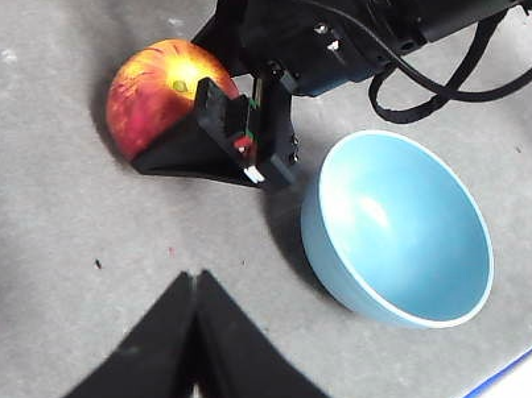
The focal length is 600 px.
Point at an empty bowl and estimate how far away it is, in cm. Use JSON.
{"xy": [398, 228], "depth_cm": 40.4}
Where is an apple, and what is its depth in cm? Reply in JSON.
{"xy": [160, 83], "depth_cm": 31.7}
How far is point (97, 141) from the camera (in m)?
0.36
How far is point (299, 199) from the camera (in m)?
0.40
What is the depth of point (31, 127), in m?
0.34
